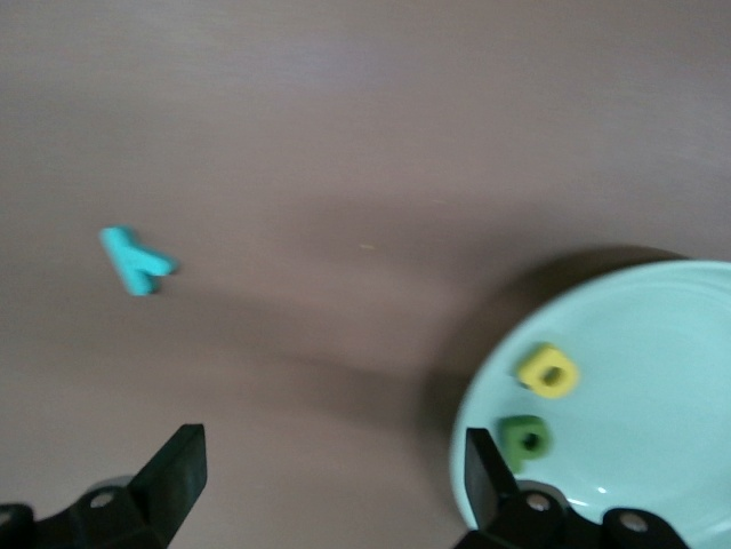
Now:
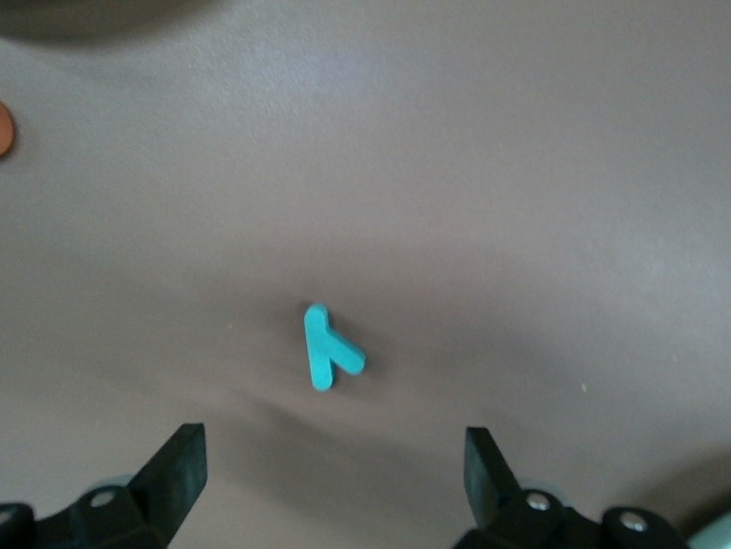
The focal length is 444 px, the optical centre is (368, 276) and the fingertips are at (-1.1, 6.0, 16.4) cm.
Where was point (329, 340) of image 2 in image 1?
[131, 253]
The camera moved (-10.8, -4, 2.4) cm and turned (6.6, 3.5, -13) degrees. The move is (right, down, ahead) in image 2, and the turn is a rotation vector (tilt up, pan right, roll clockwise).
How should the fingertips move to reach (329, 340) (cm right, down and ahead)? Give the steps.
Same point in image 1: (131, 253)
Lens distortion: small
With the camera's turn undone = (131, 253) rotated by (-6.6, -3.5, 13) degrees = (103, 246)
Disparity in x = 103 - 329 = -226 px
Pixels from centre = 103 - 368 = -265 px
Depth = (focal length * move right - pixels from centre * move ahead) / disparity = (444 * (-10.8) - (-265) * 2.4) / (-226) = (-4795.2 - (-636)) / (-226) = -4159.2 / (-226) = 18.4 cm
Right of the camera = (x - centre x) * depth / focal length = (329 - 368) * 18.4 / 444 = -1.6 cm
Down from the camera = (y - centre y) * depth / focal length = (340 - 276) * 18.4 / 444 = 2.7 cm
Offset = (right, down, depth) - fingertips = (-1.6, 2.7, 18.4) - (-1.1, 6.0, 16.4) = (-0.5, -3.3, 2.0) cm
If I closed now, would that point be between the fingertips? no
